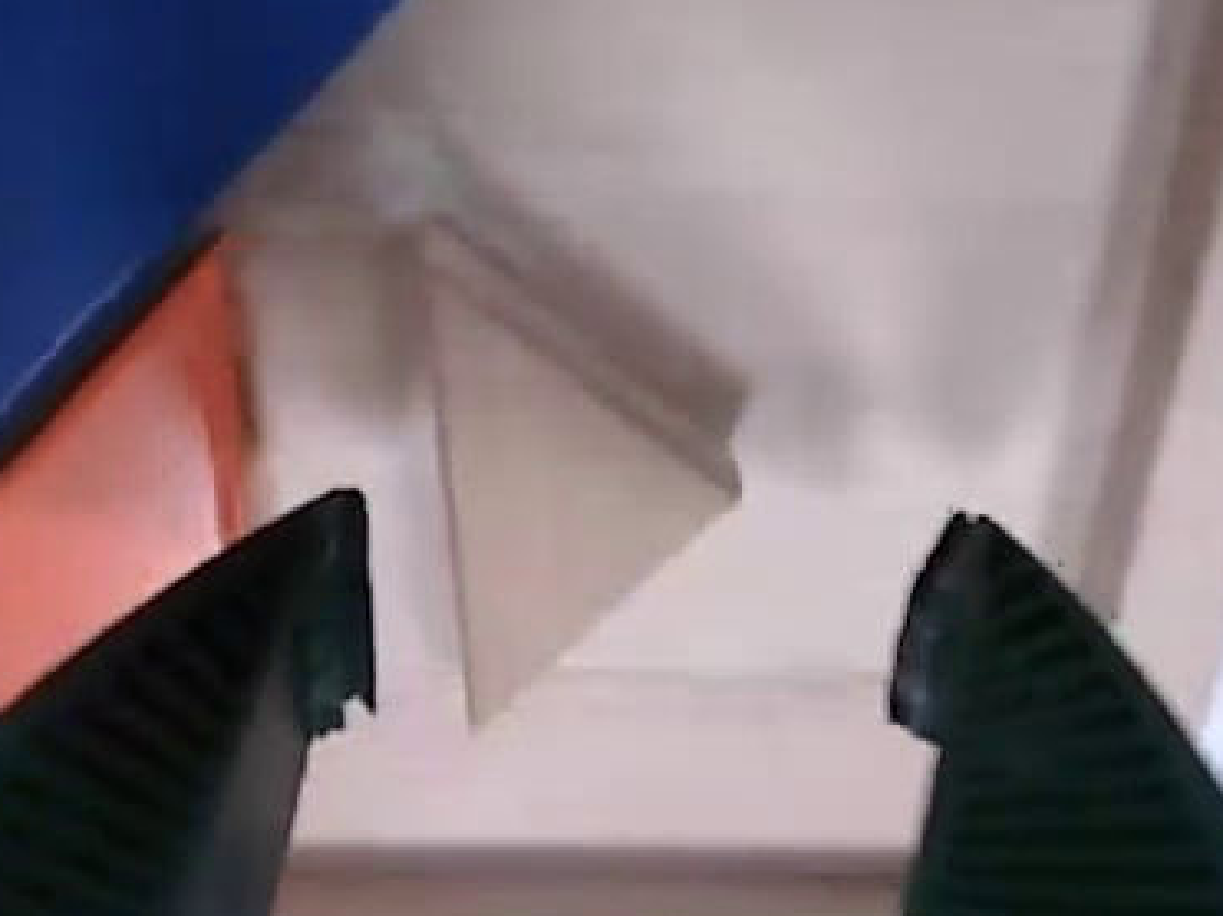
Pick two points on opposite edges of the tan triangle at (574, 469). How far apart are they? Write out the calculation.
True span ≈ 2.3 cm
Edges: (447, 483), (720, 455)
Span in the image = √((720 - 447)² + (483 - 455)²) = 274 px
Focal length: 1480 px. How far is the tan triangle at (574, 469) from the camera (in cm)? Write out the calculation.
Distance = focal length · true span / span in the image = 1480 · 2.3 / 274 = 12.4 cm
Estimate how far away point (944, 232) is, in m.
0.119
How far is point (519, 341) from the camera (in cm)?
12.0
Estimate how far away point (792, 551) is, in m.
0.133
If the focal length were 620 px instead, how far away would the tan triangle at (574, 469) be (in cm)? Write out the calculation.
Distance = focal length · true span / span in the image = 620 · 2.3 / 274 = 5.2 cm
